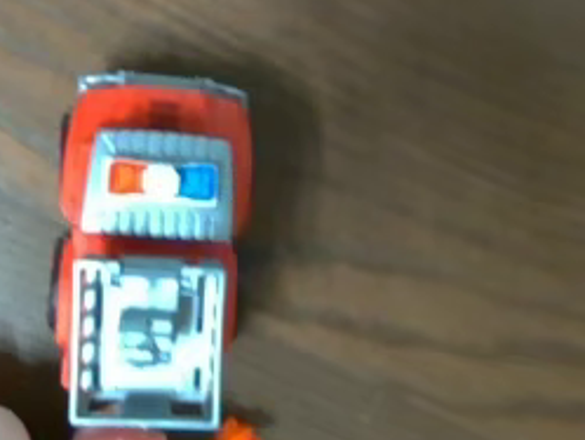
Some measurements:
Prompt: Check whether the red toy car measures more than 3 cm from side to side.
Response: yes

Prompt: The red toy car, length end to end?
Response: approx. 10.2 cm

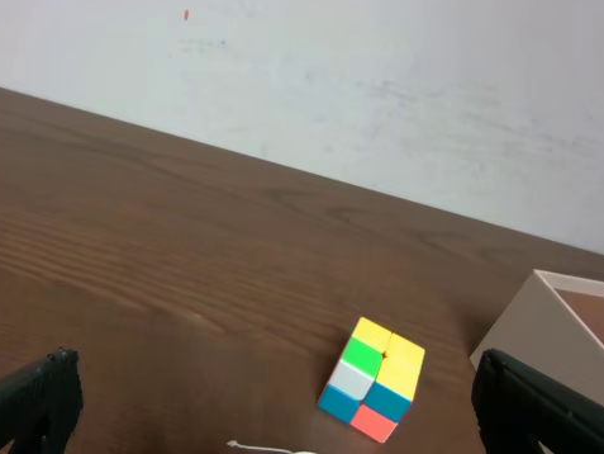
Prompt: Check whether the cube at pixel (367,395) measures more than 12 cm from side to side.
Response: no

